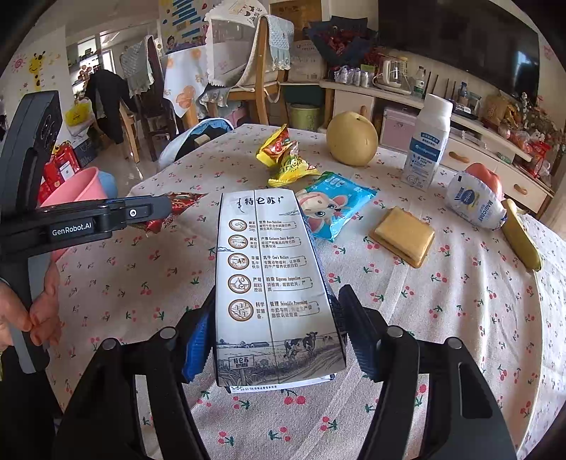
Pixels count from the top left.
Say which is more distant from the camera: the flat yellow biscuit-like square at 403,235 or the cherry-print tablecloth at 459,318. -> flat yellow biscuit-like square
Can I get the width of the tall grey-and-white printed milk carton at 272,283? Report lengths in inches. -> 2.1
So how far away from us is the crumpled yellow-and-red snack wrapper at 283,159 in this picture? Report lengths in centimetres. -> 25.5
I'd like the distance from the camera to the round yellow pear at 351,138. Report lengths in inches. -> 10.5
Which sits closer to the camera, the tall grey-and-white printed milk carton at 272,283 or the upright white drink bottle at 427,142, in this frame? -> tall grey-and-white printed milk carton
